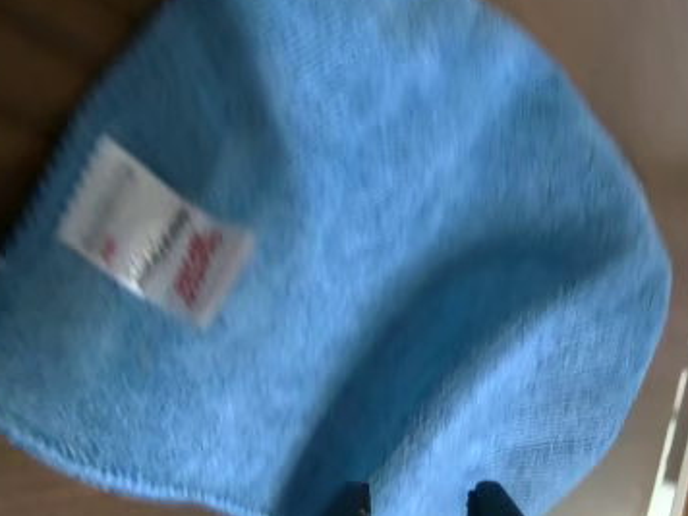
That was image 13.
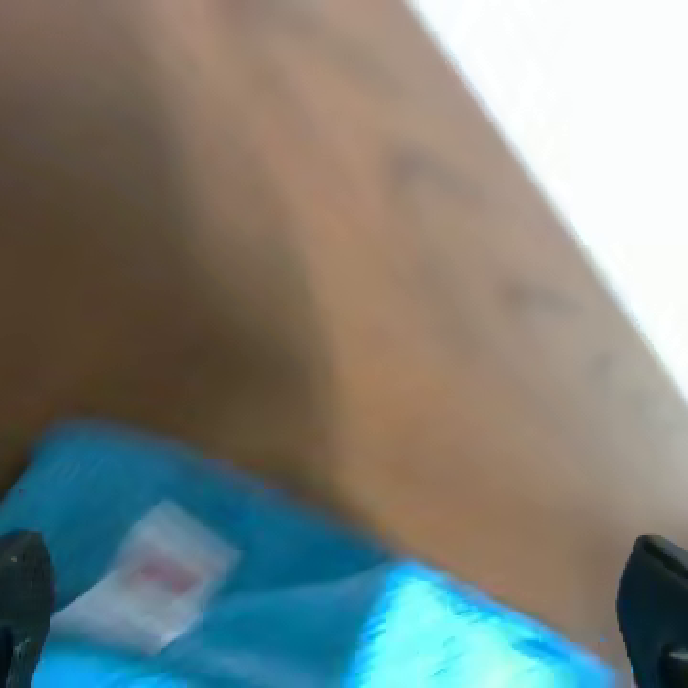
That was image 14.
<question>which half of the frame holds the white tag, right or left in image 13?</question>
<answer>left</answer>
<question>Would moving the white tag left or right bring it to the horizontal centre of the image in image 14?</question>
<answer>right</answer>
